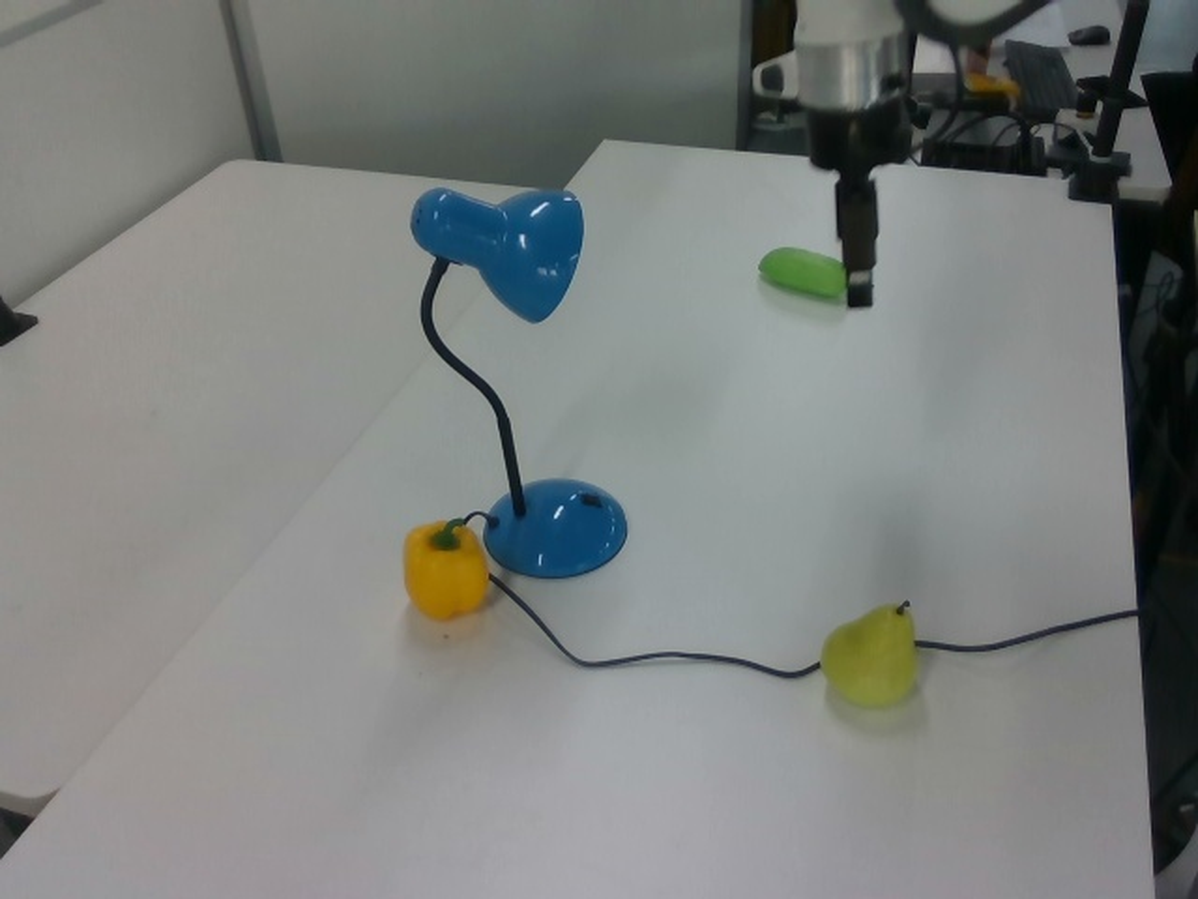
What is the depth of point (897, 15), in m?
0.87
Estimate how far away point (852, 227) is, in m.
0.92
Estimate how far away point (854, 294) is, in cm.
95.5
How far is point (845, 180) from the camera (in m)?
0.93
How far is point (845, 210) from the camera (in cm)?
90.9
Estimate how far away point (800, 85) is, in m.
0.92
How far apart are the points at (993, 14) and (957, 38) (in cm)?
2.9
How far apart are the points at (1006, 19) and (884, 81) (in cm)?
12.8
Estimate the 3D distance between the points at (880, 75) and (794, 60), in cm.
7.2
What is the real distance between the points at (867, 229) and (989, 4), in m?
0.20
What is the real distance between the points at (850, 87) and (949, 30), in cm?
11.5
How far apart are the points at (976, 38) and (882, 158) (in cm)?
14.9
